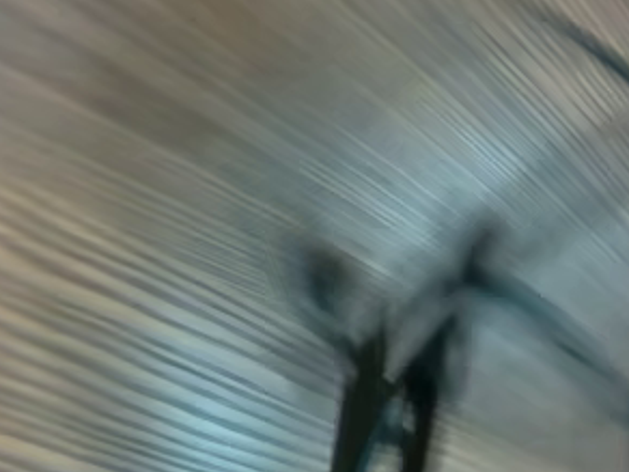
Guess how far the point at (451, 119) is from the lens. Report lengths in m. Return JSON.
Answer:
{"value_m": 0.252}
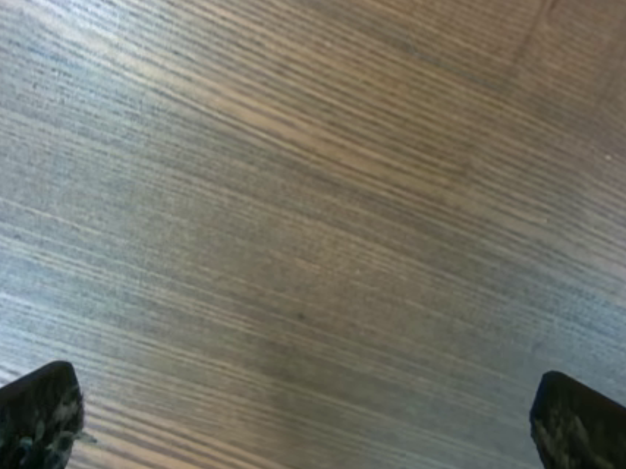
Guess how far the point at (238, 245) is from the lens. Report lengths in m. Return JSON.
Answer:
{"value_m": 0.181}
